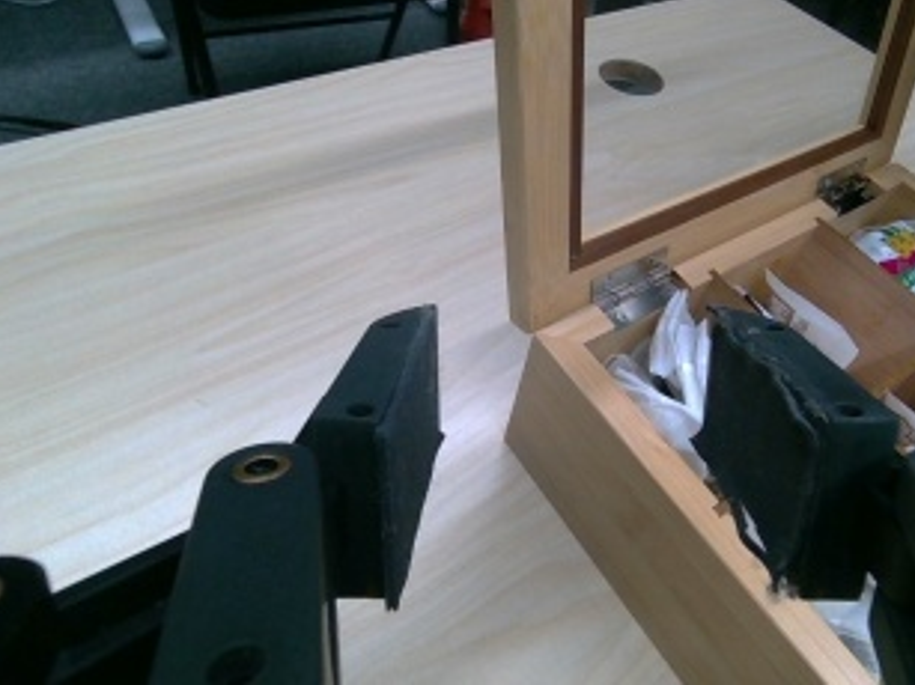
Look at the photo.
Question: Should the operator aim the camera further left or right to frame the metal hinge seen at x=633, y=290 in the middle?
Answer: right

Question: Turn this picture through a half turn: is the lid then on the right or left of it?
Answer: left

Question: With the gripper at the image centre, which of its sides is less likely to bump the lid, left or right?
Answer: left

